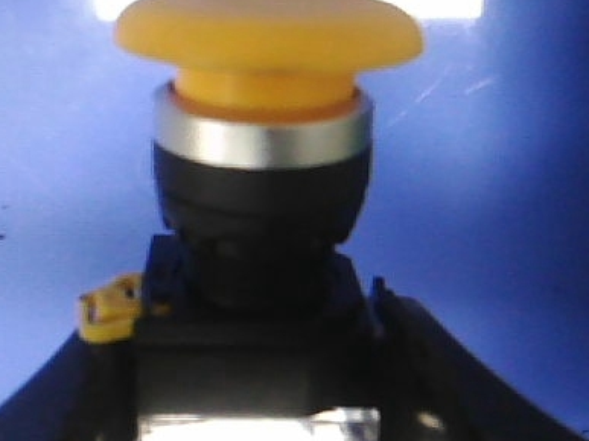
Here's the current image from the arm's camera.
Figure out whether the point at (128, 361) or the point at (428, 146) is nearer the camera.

the point at (128, 361)

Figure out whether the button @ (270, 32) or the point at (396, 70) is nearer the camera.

the button @ (270, 32)

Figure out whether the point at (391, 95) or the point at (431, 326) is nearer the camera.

the point at (431, 326)

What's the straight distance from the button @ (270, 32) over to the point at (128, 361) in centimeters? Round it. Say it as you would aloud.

five centimetres

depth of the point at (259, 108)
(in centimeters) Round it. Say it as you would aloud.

nine centimetres

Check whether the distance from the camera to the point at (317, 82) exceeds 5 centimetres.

yes

